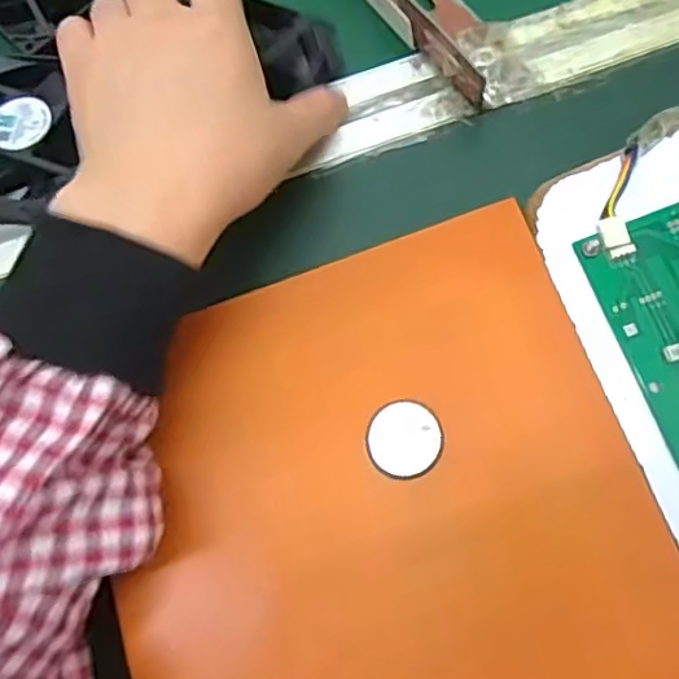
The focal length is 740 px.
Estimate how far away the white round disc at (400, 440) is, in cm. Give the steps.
Opposite edges: (404, 400), (404, 480)
True size ≈ 3.1 cm
Size in pixels = 480 − 400 = 80 px
Depth = focal length × true size ÷ size in pixels = 740 × 3.1 ÷ 80 = 28.7 cm
